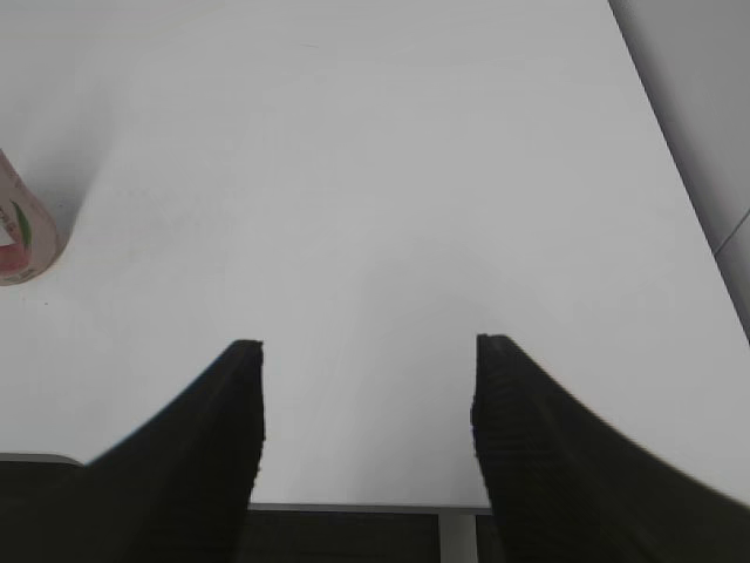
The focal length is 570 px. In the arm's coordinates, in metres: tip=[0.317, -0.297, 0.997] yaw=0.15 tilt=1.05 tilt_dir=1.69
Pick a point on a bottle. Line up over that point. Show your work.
Bottle: pixel (29, 239)
Spot straight below the gripper: (346, 559)
Offset right in the picture ≈ -0.215 m
Offset up in the picture ≈ 0.193 m
Picture right, in the arm's axes = (cos(yaw), sin(yaw)) = (cos(0.15), sin(0.15)) = (0.989, 0.149)
Picture up, in the arm's axes = (-sin(yaw), cos(yaw)) = (-0.149, 0.989)
Move = offset right * picture right + offset up * picture up = -0.215 * (0.989, 0.149) + 0.193 * (-0.149, 0.989) = (-0.241, 0.159) m
New position = tip + move = (0.317, -0.297) + (-0.241, 0.159) = (0.076, -0.138) m
Distance to move = sqrt((-0.241)^2 + 0.159^2) = 0.289 m
Lined up before moving (within 0.02 m)? 0.289 >= 0.02, so no
